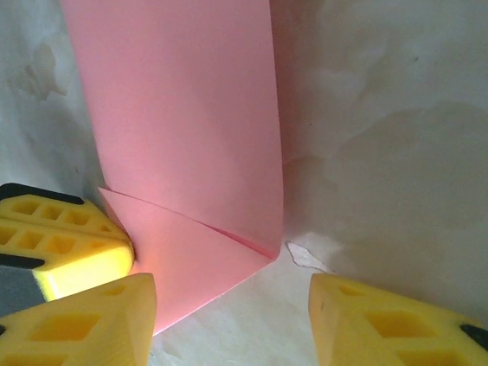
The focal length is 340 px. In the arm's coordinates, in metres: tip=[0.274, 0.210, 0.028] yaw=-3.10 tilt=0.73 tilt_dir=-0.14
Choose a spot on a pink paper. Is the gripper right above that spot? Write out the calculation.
Pink paper: at (170, 28)
Where the gripper would land: (270, 261)
Error right in the image ≈ -0.039 m
Error up in the image ≈ 0.069 m
Image right, in the arm's axes = (cos(yaw), sin(yaw)) = (cos(-3.10), sin(-3.10)) = (-0.999, -0.042)
Image up, in the arm's axes = (-sin(yaw), cos(yaw)) = (0.042, -0.999)
Move = error right × image right + error up × image up = -0.039 × (-0.999, -0.042) + 0.069 × (0.042, -0.999) = (0.042, -0.067) m
New position = tip + move = (0.274, 0.210) + (0.042, -0.067) = (0.316, 0.143) m
Length of the move = √(0.042² + (-0.067)²) = 0.079 m
Lined up (within 0.02 m)? 0.079 ≥ 0.02, so no
